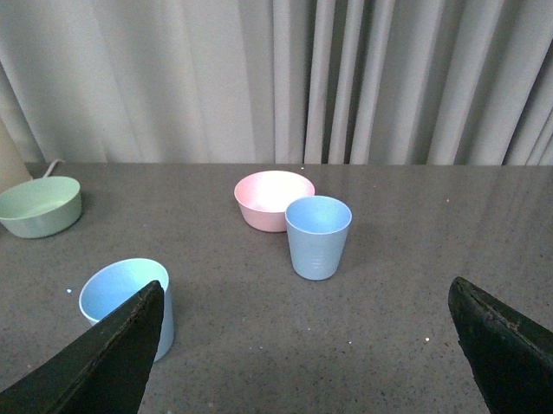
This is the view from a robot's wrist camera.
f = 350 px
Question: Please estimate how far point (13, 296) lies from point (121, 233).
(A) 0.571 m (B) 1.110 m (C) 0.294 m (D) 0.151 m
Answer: D

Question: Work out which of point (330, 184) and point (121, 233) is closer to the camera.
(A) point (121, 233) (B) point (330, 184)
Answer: A

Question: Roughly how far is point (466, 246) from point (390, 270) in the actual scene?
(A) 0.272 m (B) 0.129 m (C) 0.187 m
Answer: B

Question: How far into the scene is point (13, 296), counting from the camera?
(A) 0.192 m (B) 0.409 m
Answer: B

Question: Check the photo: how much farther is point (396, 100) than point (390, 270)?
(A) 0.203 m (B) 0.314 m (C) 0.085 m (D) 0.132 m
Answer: A

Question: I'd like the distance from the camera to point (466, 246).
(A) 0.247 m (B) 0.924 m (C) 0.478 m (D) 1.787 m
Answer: C

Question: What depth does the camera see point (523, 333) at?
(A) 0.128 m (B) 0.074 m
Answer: B

